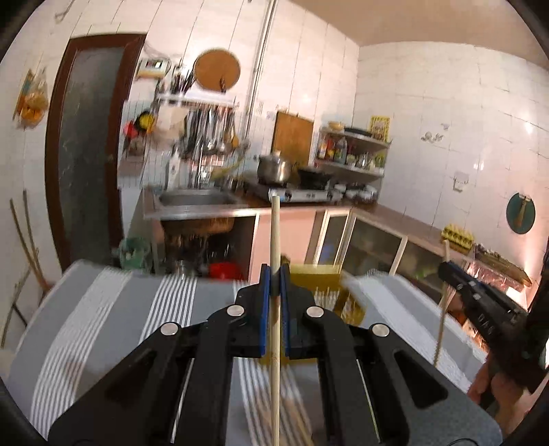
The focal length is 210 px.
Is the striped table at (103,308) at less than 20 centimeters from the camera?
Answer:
No
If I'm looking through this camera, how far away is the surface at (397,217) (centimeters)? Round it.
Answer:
167 centimeters
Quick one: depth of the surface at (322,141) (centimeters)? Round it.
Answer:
204 centimeters
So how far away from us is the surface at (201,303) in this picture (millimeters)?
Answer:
410 millimeters
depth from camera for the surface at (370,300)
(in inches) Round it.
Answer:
20 inches
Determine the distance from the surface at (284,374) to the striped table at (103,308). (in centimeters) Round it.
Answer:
38 centimeters
